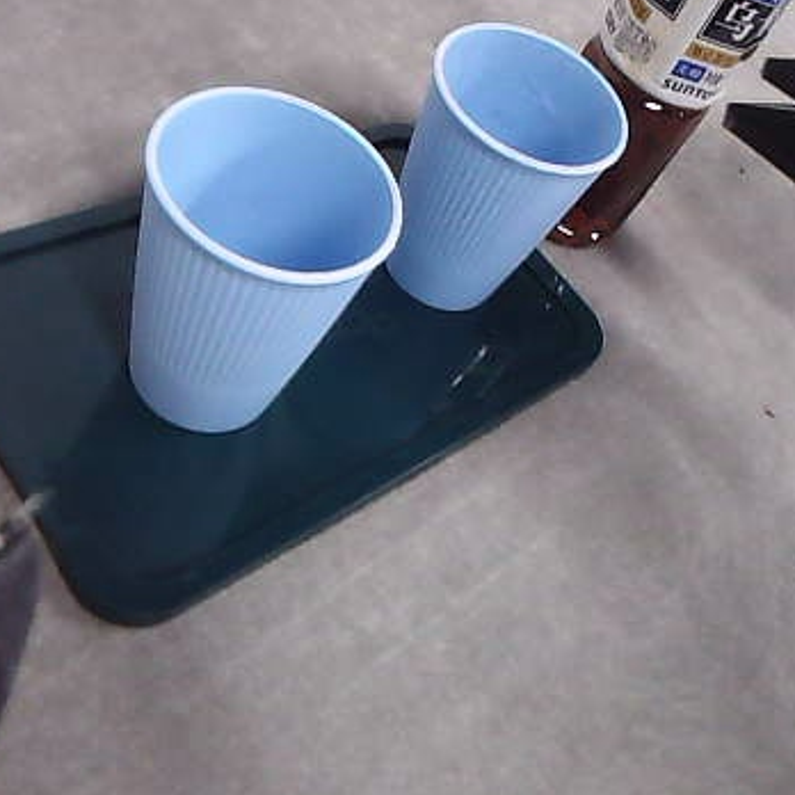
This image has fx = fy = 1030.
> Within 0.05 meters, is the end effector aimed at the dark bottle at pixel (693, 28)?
No.
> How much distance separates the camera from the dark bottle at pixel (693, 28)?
About 0.430 meters.
